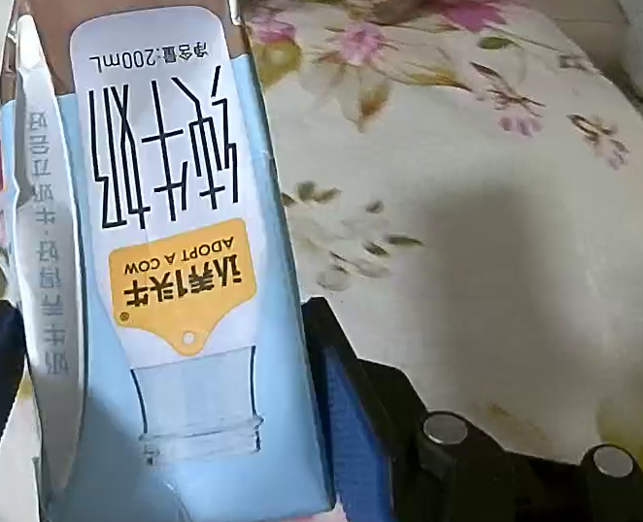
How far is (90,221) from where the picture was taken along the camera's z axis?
0.11m

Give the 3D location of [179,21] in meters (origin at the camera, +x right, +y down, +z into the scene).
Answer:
(-0.028, -0.049, 0.114)

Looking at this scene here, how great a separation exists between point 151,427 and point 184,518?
0.70 inches

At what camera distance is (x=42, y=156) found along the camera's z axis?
4.21 inches

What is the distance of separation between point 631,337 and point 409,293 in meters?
0.14

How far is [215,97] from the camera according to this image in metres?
0.11

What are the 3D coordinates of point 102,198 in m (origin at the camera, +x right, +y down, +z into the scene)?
(-0.041, -0.012, 0.107)

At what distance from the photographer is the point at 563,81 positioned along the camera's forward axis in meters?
0.37

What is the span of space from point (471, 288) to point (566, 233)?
74 millimetres

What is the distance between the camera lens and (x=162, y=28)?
113 millimetres

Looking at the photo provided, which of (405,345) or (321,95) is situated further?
(321,95)

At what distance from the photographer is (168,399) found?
0.10 meters

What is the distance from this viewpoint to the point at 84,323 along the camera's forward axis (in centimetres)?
10.2

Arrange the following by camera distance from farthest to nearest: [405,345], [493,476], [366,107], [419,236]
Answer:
1. [366,107]
2. [419,236]
3. [405,345]
4. [493,476]

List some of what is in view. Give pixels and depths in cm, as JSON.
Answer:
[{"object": "floral table", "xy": [463, 146], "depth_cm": 33.3}]

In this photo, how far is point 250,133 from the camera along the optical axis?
111 millimetres

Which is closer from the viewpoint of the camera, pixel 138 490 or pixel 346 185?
pixel 138 490

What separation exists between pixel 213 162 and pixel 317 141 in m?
0.21
